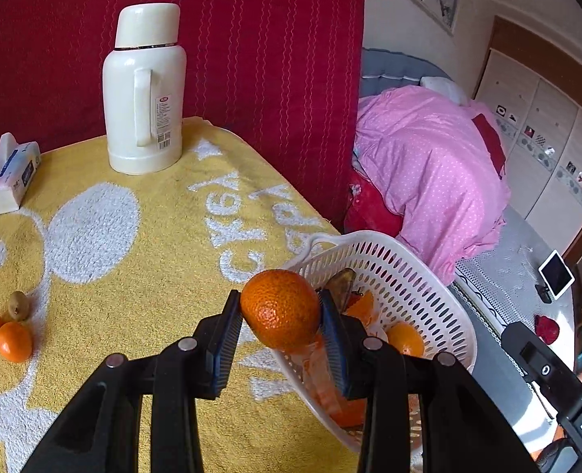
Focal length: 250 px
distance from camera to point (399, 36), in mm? 1161mm
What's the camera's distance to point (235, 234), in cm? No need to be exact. 27cm
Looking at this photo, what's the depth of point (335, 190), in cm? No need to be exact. 114cm
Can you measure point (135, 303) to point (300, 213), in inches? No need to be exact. 9in
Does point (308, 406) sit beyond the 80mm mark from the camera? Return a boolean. True
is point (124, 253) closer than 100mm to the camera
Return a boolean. False
